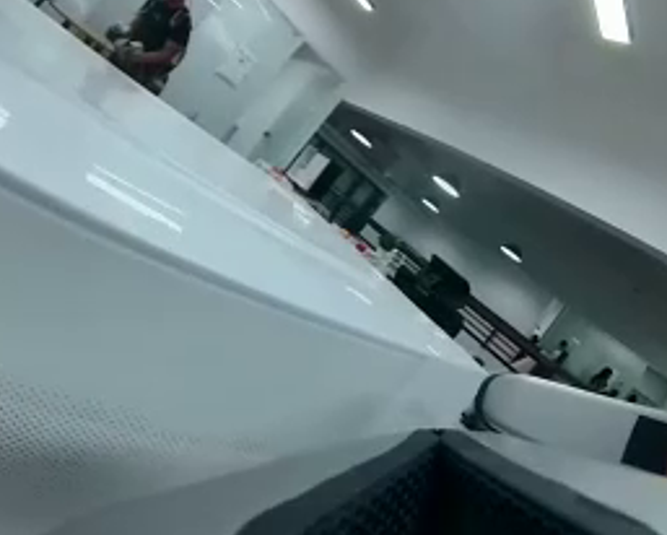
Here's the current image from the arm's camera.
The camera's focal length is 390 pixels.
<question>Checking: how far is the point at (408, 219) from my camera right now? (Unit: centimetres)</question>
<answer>Looks like 559.7 centimetres.</answer>
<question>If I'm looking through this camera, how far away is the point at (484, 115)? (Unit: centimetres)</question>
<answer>About 363.3 centimetres from the camera.</answer>
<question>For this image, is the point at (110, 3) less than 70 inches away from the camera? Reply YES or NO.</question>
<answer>NO</answer>
